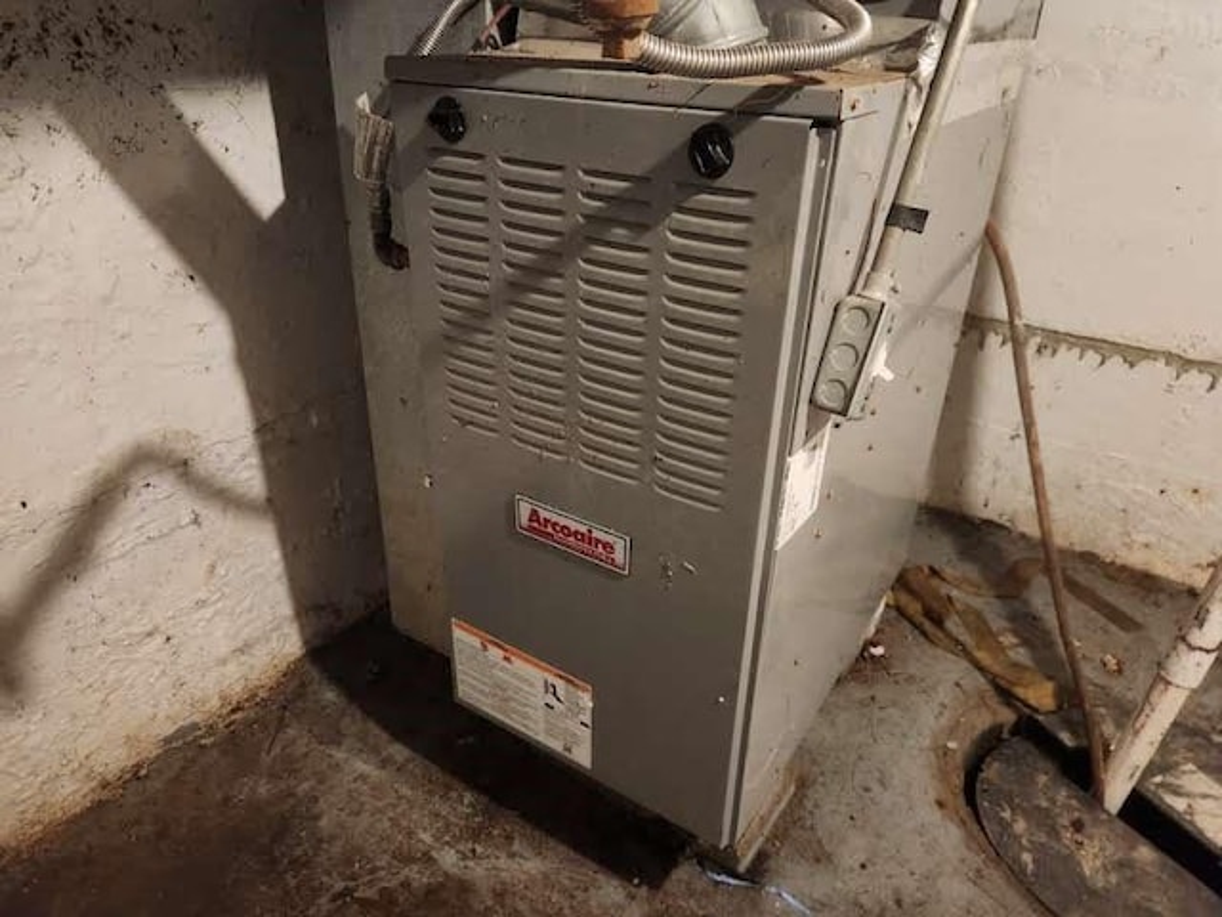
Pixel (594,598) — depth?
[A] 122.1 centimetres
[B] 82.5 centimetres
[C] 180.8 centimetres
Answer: A
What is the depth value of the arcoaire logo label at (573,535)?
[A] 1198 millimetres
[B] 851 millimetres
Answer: A
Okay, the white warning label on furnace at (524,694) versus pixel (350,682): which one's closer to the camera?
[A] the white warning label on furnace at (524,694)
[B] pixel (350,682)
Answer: A
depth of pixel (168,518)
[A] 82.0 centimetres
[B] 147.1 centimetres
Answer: B
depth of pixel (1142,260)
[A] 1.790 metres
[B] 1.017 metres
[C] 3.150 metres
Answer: A
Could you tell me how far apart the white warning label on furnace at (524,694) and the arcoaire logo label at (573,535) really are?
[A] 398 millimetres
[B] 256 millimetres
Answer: B
